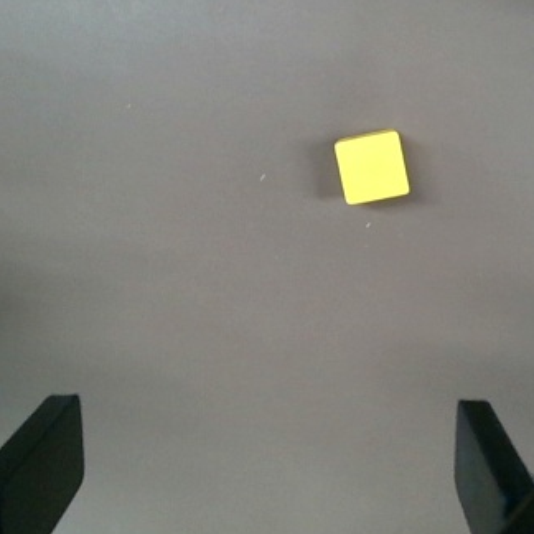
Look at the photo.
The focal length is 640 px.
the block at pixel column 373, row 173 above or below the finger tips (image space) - Above.
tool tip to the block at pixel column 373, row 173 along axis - 13 in.
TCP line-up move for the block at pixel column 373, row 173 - 2 in right, then 1 in up.
